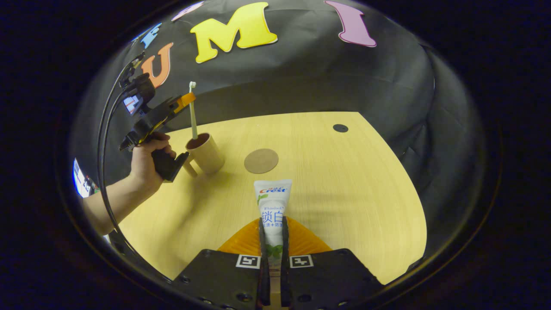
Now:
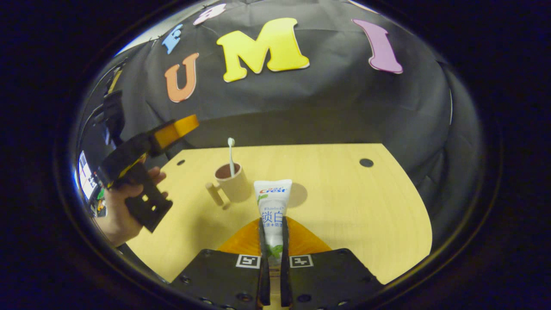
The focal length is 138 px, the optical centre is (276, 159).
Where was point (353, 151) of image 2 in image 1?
[327, 119]
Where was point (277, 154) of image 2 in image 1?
[250, 125]
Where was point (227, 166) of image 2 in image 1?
[199, 138]
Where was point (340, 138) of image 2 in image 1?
[313, 106]
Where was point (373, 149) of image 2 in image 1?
[349, 117]
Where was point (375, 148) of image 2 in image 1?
[351, 116]
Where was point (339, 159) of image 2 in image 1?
[312, 126]
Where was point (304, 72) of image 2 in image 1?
[273, 47]
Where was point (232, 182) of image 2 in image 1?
[201, 151]
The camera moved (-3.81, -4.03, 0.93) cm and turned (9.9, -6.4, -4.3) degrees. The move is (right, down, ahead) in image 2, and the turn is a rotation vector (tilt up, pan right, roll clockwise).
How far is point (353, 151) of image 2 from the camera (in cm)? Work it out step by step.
Match in image 1: (327, 119)
Lens distortion: too large to triangulate
Depth by eye ~ 46.0 cm
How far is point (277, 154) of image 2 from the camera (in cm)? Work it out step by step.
Match in image 1: (250, 125)
Lens distortion: too large to triangulate
Depth by eye ~ 52.1 cm
